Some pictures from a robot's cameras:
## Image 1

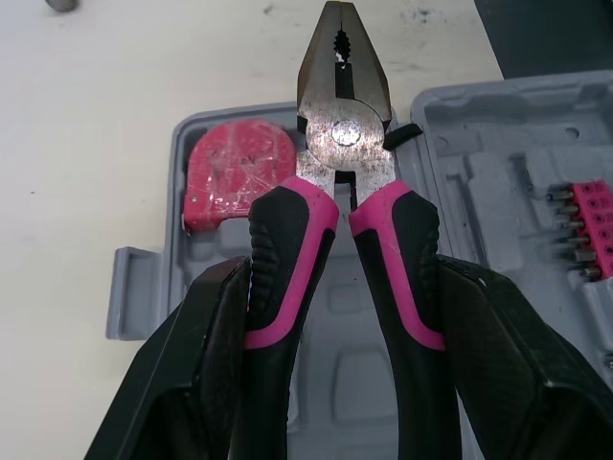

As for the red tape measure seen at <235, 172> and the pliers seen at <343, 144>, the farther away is the red tape measure.
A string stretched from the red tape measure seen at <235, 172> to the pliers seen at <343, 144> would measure 0.100 meters.
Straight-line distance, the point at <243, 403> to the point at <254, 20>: 0.250 meters.
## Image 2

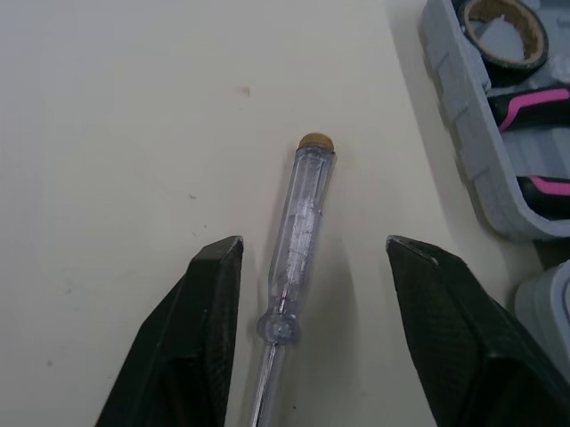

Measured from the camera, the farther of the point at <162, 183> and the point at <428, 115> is the point at <428, 115>.
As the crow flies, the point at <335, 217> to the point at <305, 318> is 0.037 meters.
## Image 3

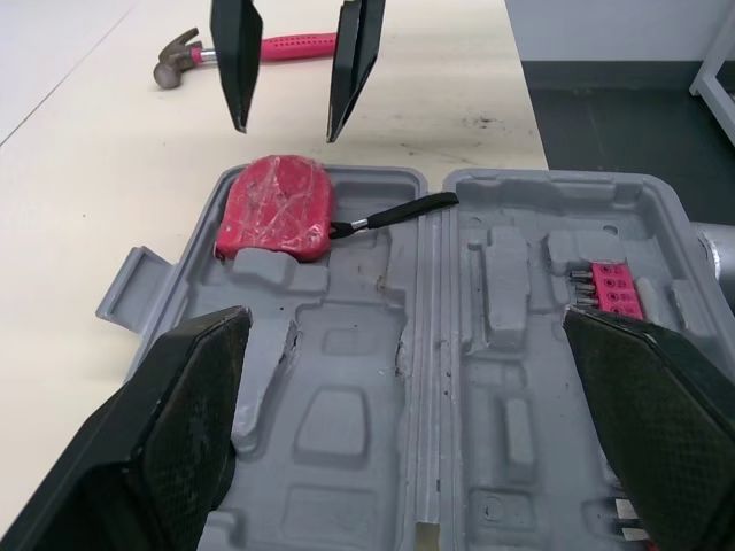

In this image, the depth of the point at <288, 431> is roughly 0.181 meters.
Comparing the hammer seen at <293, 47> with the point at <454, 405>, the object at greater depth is the hammer seen at <293, 47>.
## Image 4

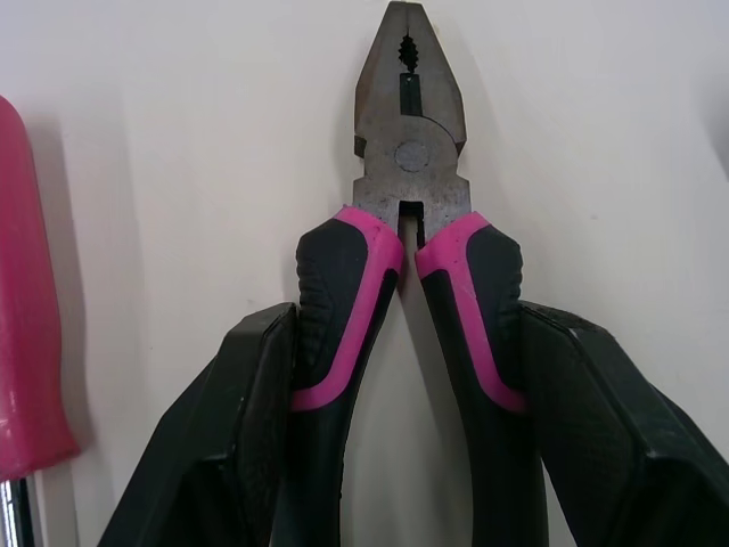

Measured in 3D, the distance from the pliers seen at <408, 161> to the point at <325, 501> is 0.073 meters.
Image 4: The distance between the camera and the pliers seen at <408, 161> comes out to 0.102 meters.
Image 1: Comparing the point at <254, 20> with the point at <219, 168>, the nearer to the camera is the point at <219, 168>.
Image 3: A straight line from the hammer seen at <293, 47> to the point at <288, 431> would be 0.315 meters long.
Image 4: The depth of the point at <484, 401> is 0.084 meters.
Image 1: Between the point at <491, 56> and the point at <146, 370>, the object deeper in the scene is the point at <491, 56>.
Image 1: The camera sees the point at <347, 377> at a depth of 0.167 meters.
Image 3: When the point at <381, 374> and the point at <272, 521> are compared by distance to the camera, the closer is the point at <272, 521>.
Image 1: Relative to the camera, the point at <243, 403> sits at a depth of 0.084 meters.
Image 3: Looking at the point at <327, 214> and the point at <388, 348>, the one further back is the point at <327, 214>.
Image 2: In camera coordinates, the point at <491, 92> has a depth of 0.146 meters.
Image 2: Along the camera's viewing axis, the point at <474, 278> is 0.071 meters out.
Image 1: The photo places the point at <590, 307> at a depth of 0.163 meters.
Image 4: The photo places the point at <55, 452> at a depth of 0.093 meters.
